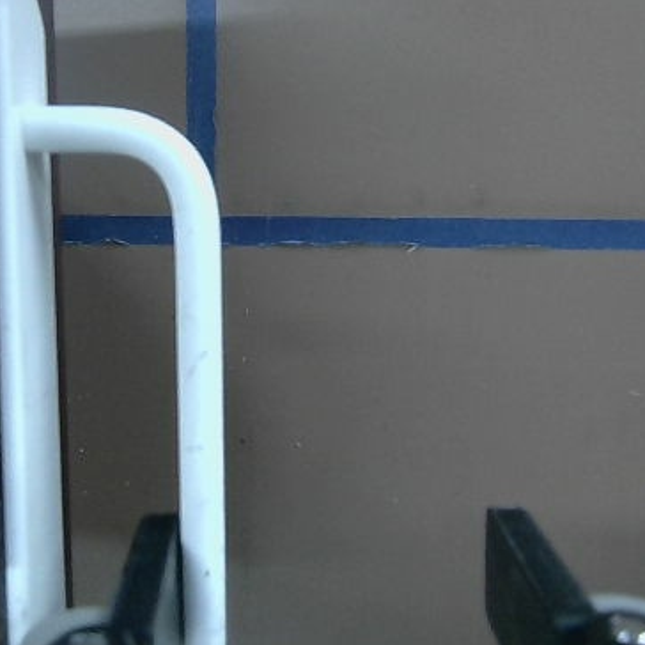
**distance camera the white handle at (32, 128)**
14.0cm

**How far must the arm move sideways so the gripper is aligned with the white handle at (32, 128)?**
5.4cm to the left

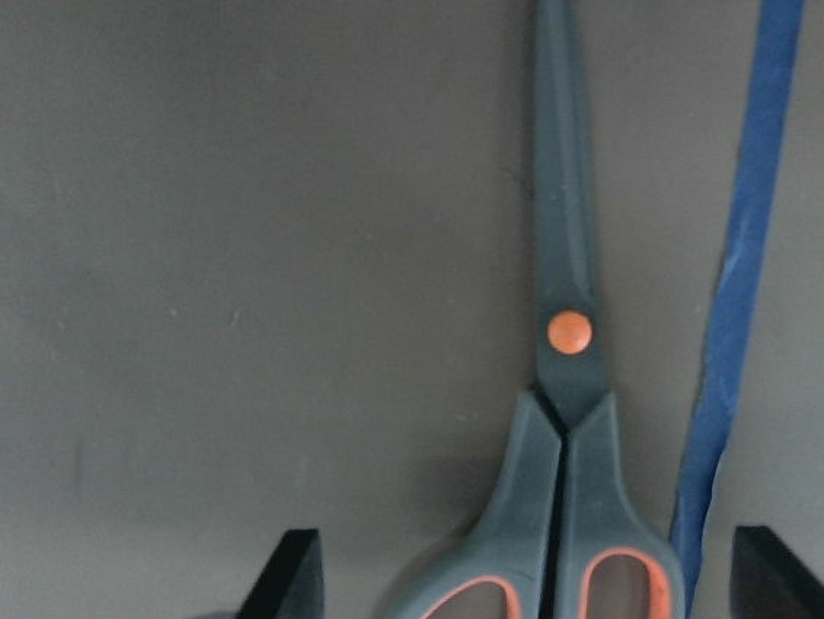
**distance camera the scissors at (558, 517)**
16.6cm

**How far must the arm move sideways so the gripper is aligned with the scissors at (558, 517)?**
0.9cm to the right

